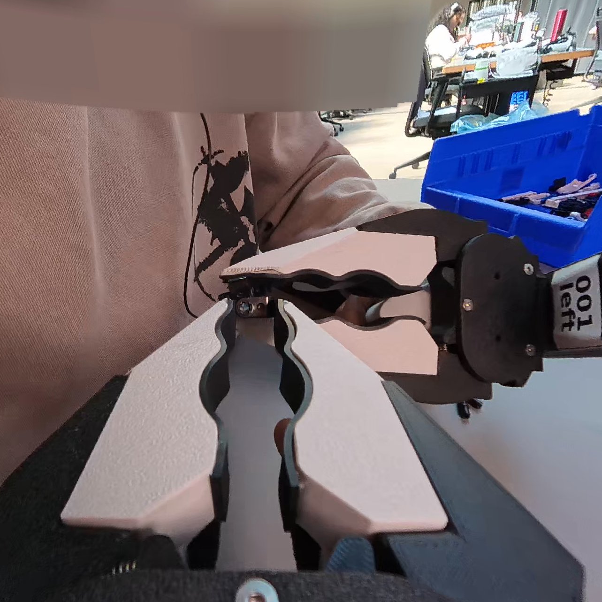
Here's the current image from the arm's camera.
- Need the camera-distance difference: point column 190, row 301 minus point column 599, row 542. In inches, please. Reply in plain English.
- Just about 4 inches.
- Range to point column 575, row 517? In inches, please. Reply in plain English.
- Somewhere near 8 inches.
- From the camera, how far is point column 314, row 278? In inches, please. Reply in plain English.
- Roughly 7 inches from the viewpoint.
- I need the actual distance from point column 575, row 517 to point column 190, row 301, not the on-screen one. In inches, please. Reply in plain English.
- Close to 10 inches.
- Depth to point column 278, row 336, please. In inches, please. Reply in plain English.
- That's 5 inches.
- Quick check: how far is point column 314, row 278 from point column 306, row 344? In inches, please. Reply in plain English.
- Just about 3 inches.
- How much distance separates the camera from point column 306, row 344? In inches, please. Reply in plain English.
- Looks like 4 inches.
